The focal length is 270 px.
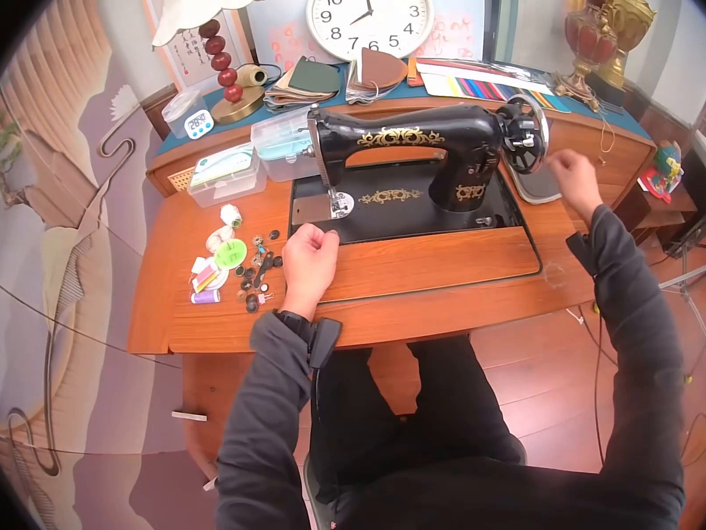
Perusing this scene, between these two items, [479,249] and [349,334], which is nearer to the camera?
[349,334]

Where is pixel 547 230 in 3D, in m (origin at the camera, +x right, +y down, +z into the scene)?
(0.356, -0.066, 0.407)

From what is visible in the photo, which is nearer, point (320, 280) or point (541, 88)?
point (320, 280)

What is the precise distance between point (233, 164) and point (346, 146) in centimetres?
26.1

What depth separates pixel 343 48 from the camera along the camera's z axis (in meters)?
0.557

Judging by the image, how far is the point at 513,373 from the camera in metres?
0.923

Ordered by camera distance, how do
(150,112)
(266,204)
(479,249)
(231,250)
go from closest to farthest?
1. (479,249)
2. (231,250)
3. (266,204)
4. (150,112)

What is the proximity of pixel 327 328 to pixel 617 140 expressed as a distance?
44.26 inches

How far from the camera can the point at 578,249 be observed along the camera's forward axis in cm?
29.7

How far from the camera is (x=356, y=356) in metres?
0.577

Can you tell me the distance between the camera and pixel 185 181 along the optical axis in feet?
1.938

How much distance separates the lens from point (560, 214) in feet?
1.384

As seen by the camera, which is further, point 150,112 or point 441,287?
point 150,112

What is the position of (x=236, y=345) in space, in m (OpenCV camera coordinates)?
(-0.184, 0.124, 0.388)

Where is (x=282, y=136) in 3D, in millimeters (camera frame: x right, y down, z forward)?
(-131, -233, 446)

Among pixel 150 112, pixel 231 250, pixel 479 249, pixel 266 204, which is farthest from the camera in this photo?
pixel 150 112

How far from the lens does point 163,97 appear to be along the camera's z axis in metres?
0.675

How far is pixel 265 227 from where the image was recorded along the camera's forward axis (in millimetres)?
483

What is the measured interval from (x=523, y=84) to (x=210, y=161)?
783 millimetres

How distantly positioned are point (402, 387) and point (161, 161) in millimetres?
1106

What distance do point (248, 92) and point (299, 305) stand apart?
0.565 metres

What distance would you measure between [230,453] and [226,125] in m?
0.631

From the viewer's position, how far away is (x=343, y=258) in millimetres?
445
